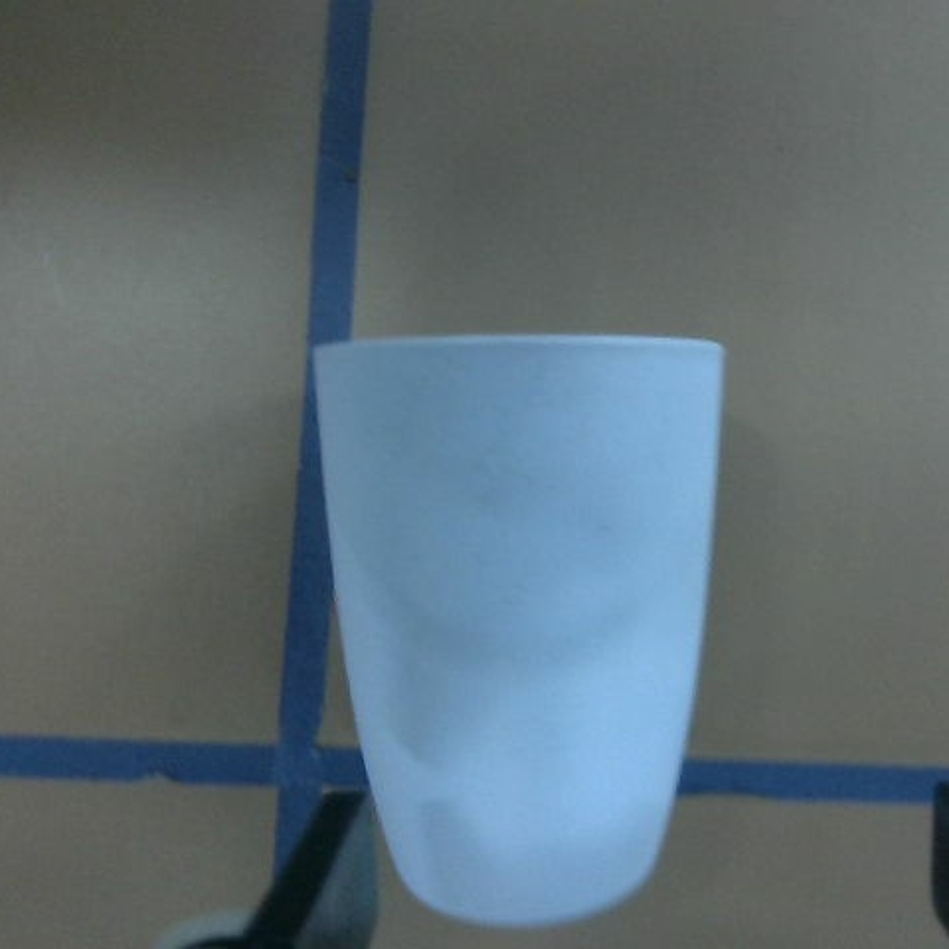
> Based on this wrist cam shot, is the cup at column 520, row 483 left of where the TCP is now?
Yes
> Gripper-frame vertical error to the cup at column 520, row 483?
5.8 cm up
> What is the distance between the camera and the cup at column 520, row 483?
Approx. 14.6 cm
